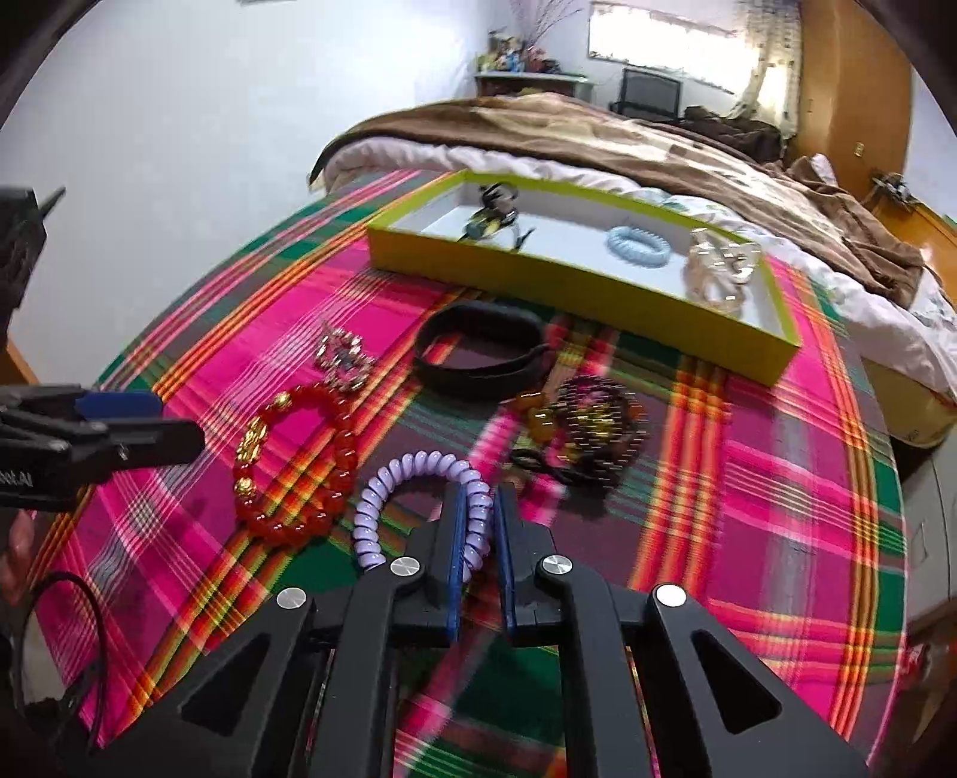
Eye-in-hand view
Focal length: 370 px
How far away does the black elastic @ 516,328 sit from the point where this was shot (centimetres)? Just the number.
18
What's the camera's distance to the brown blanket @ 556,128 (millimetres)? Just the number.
786
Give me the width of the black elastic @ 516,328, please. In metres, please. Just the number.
0.07
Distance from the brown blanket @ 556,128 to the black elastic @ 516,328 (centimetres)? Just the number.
96
